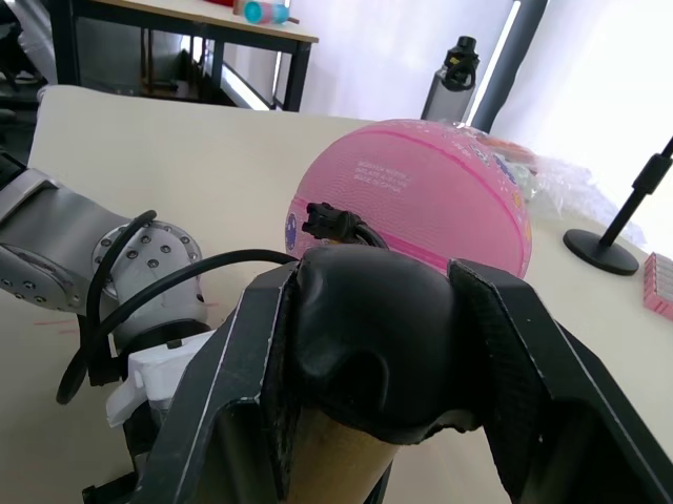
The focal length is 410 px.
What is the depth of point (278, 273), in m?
0.084
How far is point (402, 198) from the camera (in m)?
0.238
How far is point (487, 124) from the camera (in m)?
1.030
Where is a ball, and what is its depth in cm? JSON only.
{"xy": [422, 200], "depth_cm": 23.7}
